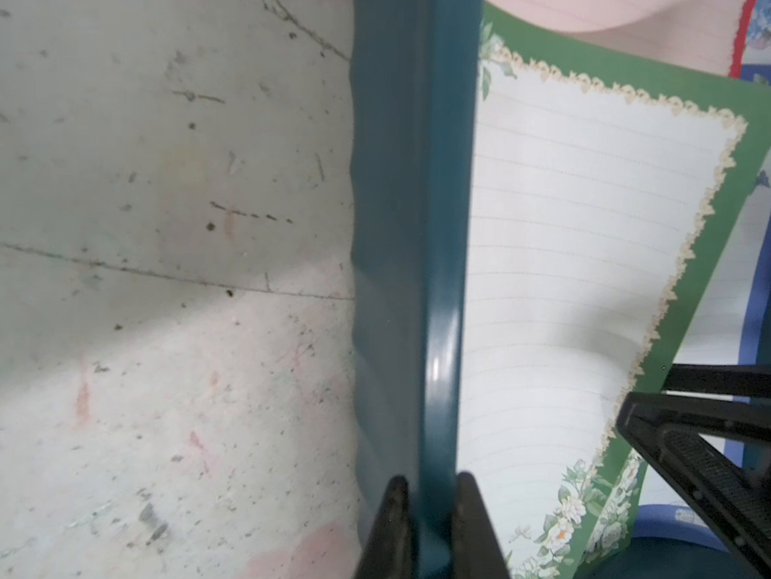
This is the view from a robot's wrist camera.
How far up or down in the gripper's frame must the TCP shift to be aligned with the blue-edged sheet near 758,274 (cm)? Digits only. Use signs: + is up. -2.6
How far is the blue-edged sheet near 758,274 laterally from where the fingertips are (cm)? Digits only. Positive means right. 16.7
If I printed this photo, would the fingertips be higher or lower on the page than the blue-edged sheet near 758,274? lower
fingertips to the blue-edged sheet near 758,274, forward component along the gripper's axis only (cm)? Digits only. 13.5
